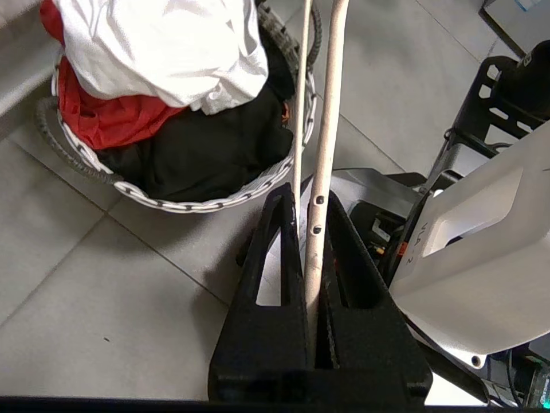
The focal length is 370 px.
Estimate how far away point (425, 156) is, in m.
1.117
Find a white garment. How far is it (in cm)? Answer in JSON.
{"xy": [173, 50], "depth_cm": 42.4}
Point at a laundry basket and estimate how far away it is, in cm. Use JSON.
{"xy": [92, 171], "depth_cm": 42.9}
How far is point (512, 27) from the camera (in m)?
1.332
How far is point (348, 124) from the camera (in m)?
1.038
